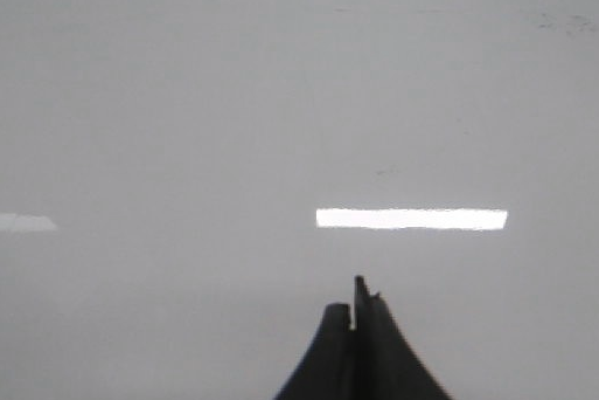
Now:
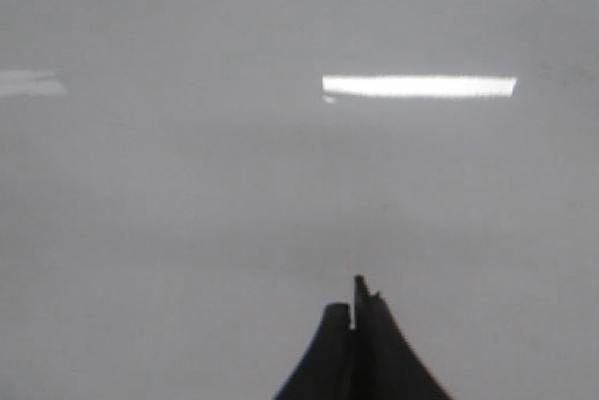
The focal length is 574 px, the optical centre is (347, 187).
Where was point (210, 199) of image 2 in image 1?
[180, 164]
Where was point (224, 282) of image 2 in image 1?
[190, 262]
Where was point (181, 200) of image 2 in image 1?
[146, 165]
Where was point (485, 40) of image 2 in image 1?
out of view
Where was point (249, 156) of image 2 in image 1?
[226, 115]
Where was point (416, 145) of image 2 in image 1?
[411, 101]
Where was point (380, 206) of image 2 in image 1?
[372, 169]
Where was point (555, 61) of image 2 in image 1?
[556, 11]
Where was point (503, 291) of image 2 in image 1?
[519, 268]
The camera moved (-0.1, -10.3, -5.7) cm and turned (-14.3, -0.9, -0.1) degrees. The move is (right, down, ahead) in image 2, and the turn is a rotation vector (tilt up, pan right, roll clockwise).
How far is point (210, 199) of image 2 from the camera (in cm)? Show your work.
Match in image 1: (180, 164)
Lens distortion: small
Without the rotation = (180, 164) rotated by (14.3, 0.9, 0.1) degrees = (183, 16)
Shift in y = 16 - 199 = -183 px
Pixels from centre = 16 - 187 = -171 px
Depth = (focal length * move down - pixels from centre * move ahead) / shift = (574 * (-10.3) - (-171) * (-5.7)) / (-183) = (-5912.2 - 974.7) / (-183) = -6886.9 / (-183) = 37.6 cm
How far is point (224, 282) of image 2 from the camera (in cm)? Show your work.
Match in image 1: (190, 262)
Lens distortion: small
Without the rotation = (190, 262) rotated by (14.3, 0.9, 0.1) degrees = (200, 118)
Shift in y = 118 - 282 = -164 px
Pixels from centre = 118 - 187 = -69 px
Depth = (focal length * move down - pixels from centre * move ahead) / shift = (574 * (-10.3) - (-69) * (-5.7)) / (-164) = (-5912.2 - 393.3) / (-164) = -6305.5 / (-164) = 38.4 cm
